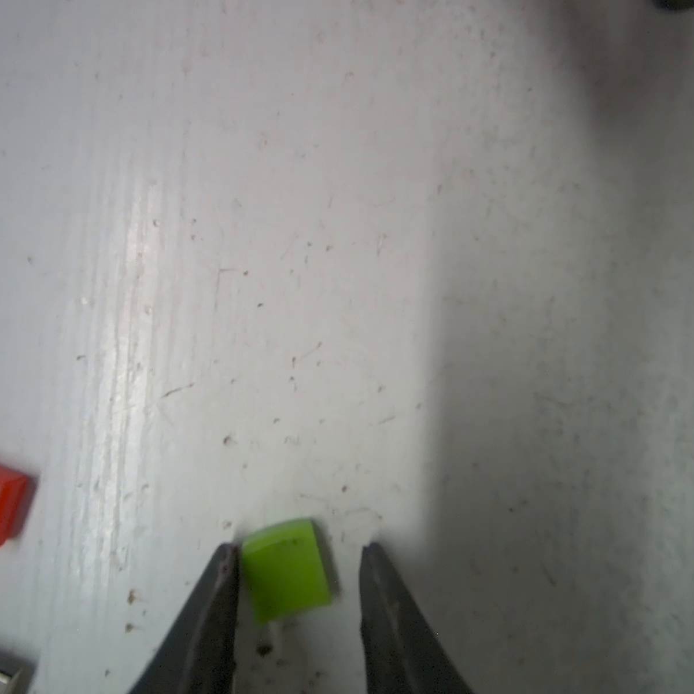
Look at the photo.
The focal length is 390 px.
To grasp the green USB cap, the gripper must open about 2 cm.
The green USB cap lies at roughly 10 cm from the camera.
